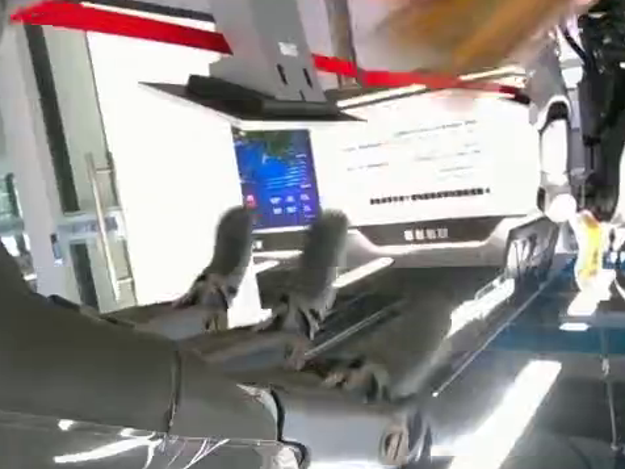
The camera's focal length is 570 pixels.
Where along the depth axis is the spot at pixel [202, 241], counting from the camera? [meters]
Answer:
3.60
How far is the spot at pixel [121, 160] from where the picture was taken? [meters]
Answer:
3.16
Estimate how far from the lens the spot at pixel [403, 216] is. [meters]
Answer:
7.74
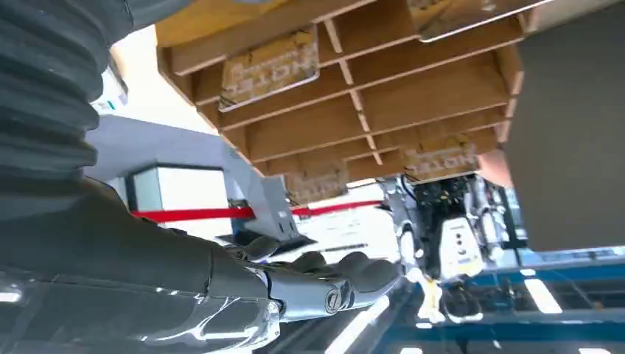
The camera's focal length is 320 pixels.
Where along the depth axis is the rack seen at [413, 88], counting from the camera? [meters]
Answer:
0.24
How far is the spot at pixel [281, 160] from where the picture was taken? [meters]
Answer:
0.29
Estimate how far from the lens the spot at pixel [318, 85] is. [meters]
Answer:
0.22
